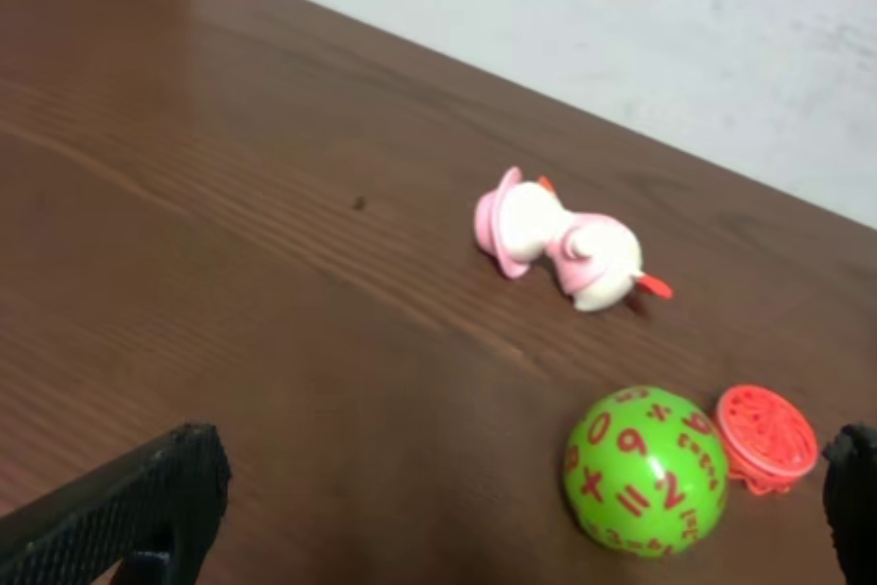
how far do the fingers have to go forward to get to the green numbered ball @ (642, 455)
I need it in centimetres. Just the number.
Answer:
10.3
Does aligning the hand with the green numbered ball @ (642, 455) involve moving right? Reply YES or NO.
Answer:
YES
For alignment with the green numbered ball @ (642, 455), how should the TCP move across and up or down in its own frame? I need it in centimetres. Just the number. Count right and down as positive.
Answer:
[4.8, 10.3]
